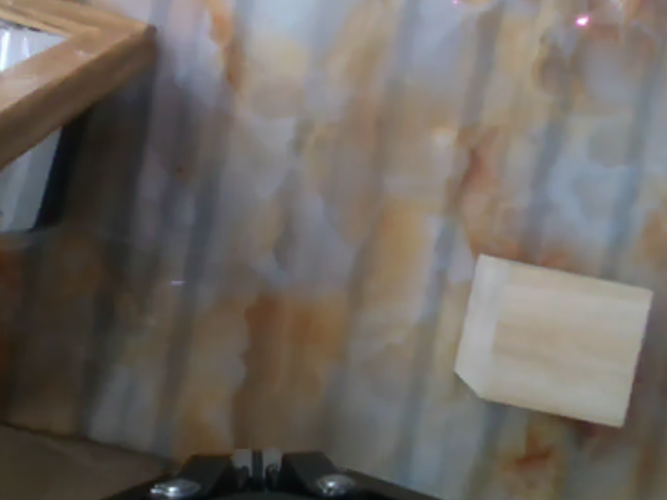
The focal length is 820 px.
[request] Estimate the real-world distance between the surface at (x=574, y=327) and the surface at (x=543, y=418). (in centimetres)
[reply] 7.9 cm
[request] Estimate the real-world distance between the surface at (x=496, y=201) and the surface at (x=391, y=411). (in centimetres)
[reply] 11.4 cm
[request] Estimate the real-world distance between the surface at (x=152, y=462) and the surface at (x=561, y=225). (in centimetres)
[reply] 22.8 cm
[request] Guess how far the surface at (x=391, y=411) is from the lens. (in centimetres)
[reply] 41.0 cm
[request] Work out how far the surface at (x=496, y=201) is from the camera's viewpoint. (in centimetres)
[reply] 40.6 cm
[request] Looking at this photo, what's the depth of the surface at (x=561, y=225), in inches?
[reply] 16.1 in
